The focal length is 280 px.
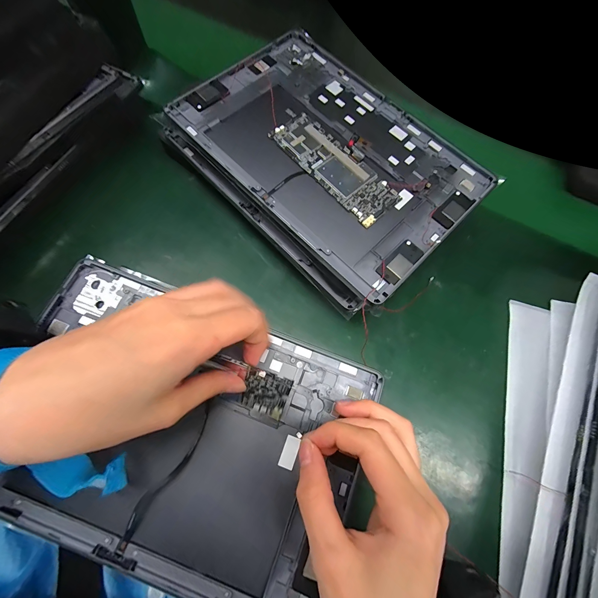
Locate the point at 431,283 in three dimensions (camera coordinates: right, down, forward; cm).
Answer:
(12.9, -1.5, 27.3)

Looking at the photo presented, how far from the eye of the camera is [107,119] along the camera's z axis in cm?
27.7

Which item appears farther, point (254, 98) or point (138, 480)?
point (254, 98)

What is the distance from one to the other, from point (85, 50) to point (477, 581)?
482 millimetres

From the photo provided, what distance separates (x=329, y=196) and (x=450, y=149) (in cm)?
12.6

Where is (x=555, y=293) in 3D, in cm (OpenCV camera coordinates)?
(24.8, -0.5, 27.1)

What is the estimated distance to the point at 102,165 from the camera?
29.4 cm

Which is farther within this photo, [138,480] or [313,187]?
[313,187]

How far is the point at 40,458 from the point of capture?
0.112 meters

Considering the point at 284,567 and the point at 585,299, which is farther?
the point at 585,299

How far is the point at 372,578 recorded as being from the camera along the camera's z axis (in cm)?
12.2

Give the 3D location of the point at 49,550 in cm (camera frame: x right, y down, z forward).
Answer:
(-22.4, 22.6, 25.2)

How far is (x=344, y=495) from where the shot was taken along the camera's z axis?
0.627 feet

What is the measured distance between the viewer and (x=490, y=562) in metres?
0.203

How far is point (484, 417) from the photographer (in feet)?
0.769

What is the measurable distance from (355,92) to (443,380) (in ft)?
0.930

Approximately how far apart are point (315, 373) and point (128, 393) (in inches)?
5.12

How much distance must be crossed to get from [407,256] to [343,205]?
68 mm

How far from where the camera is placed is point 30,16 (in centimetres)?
20.3

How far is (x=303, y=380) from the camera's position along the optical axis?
0.211m

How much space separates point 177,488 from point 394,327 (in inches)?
8.51
